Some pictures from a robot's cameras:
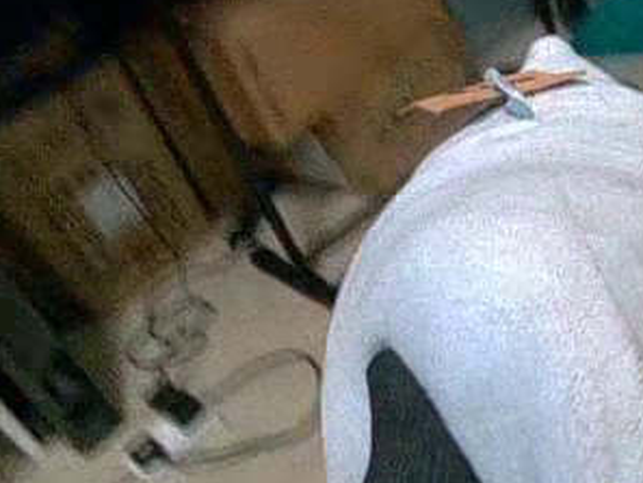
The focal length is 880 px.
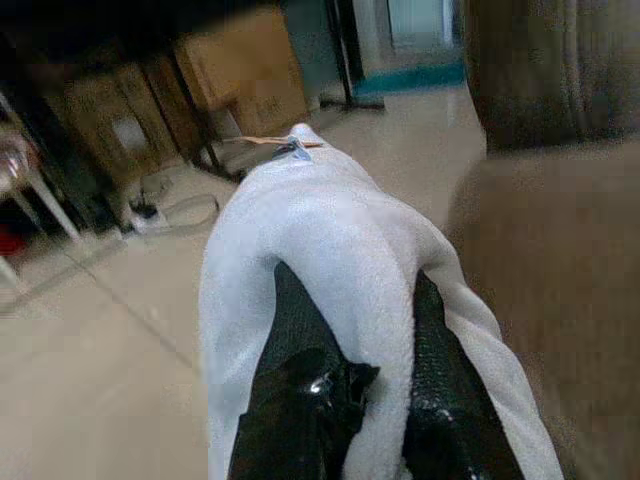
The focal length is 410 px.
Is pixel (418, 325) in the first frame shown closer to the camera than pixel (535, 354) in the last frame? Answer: yes
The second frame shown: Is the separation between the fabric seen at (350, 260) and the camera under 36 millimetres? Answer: no
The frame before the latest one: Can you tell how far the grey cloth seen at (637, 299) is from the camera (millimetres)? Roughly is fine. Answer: ~70 millimetres
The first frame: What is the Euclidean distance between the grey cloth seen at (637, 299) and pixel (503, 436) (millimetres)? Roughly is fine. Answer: ~19 millimetres
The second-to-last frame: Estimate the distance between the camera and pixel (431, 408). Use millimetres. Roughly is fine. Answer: ~68 millimetres
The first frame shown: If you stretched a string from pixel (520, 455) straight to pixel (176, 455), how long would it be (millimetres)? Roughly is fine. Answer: ~1236 millimetres
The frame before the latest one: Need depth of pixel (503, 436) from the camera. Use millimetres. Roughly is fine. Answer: ~61 millimetres
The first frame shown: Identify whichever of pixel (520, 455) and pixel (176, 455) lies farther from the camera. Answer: pixel (176, 455)
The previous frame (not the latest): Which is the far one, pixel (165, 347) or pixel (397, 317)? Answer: pixel (165, 347)
